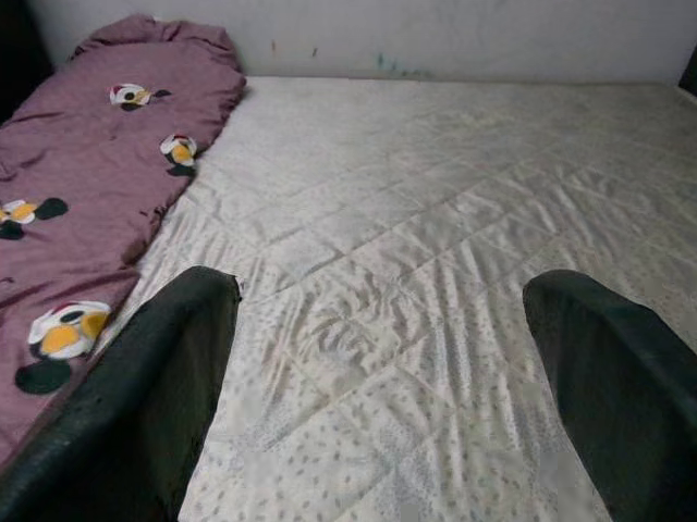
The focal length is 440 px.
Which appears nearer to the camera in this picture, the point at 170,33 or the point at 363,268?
the point at 363,268

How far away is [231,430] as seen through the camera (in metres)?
0.482

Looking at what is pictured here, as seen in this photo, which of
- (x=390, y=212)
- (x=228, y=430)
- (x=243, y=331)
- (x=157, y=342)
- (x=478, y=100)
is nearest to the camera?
(x=157, y=342)

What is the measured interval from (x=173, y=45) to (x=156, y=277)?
2.691ft

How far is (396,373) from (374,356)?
0.037 meters

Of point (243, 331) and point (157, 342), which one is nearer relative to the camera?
point (157, 342)

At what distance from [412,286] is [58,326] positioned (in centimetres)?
46.9

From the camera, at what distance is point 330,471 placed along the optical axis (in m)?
0.447

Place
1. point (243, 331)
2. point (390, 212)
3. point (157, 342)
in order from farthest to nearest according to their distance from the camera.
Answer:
1. point (390, 212)
2. point (243, 331)
3. point (157, 342)

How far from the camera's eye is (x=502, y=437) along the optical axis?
474 mm

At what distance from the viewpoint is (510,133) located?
103.3 centimetres

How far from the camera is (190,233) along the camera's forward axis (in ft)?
2.438

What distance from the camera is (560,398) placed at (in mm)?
92

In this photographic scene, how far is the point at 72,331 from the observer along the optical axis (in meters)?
0.555

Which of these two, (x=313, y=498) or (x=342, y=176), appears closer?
(x=313, y=498)

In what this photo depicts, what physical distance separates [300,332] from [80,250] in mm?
369

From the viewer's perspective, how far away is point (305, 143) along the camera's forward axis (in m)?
0.989

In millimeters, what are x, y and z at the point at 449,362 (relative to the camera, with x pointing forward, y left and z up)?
(547, -124, -129)

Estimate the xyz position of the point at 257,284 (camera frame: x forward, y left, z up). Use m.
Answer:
(0.651, 0.133, -0.039)

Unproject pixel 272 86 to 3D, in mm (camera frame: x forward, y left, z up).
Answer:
(1244, 212, 481)

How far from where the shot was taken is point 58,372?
51.8cm

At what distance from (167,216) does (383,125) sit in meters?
0.548

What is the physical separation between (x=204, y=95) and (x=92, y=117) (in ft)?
0.836
